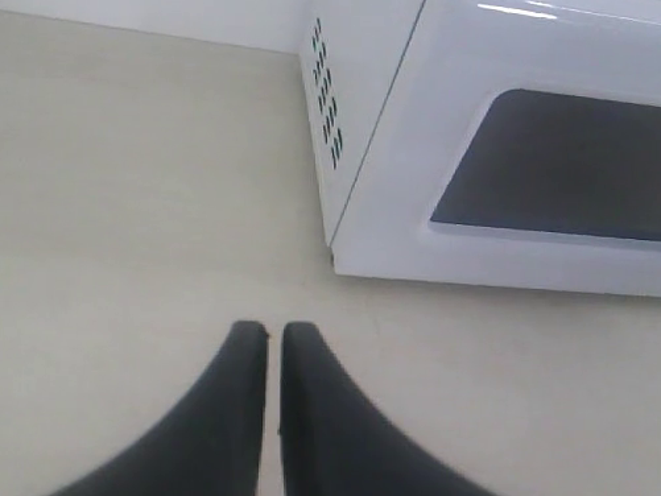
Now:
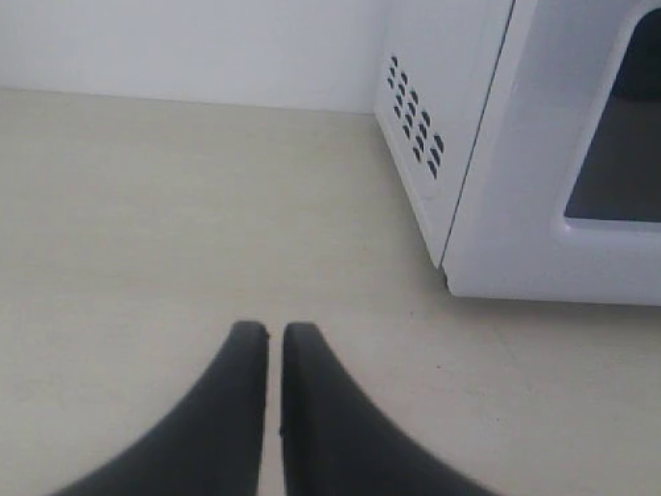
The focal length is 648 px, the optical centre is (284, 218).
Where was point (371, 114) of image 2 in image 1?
[296, 56]
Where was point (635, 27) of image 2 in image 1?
[494, 99]
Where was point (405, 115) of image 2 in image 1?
[321, 87]
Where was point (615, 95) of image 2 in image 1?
[474, 144]
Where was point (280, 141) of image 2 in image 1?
[207, 86]
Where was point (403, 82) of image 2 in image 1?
[322, 53]
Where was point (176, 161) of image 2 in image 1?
[106, 107]
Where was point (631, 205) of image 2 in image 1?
[483, 216]
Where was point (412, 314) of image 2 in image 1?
[303, 283]
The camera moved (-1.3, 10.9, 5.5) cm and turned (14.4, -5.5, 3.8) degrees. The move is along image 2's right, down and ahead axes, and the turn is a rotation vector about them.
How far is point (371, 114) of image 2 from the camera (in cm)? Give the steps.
Match in image 1: (296, 56)
Lens distortion: small
Corrected for the turn = (296, 56) rotated by (-14.4, 5.5, -3.8) degrees = (352, 219)
Disparity in y = 219 - 114 = 105 px
Pixels from centre = 219 - 218 = 1 px
Depth = (focal length * move down - pixels from centre * move ahead) / disparity = (648 * 10.9 - 1 * 5.5) / 105 = (7063.2 - 5.5) / 105 = 7057.7 / 105 = 67.2 cm
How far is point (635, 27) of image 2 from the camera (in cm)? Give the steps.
Match in image 1: (494, 99)
Lens distortion: small
Corrected for the turn = (494, 99) rotated by (-14.4, 5.5, -3.8) degrees = (558, 246)
Disparity in y = 246 - 27 = 219 px
Pixels from centre = 246 - 218 = 28 px
Depth = (focal length * move down - pixels from centre * move ahead) / disparity = (648 * 10.9 - 28 * 5.5) / 219 = (7063.2 - 154) / 219 = 6909.2 / 219 = 31.5 cm
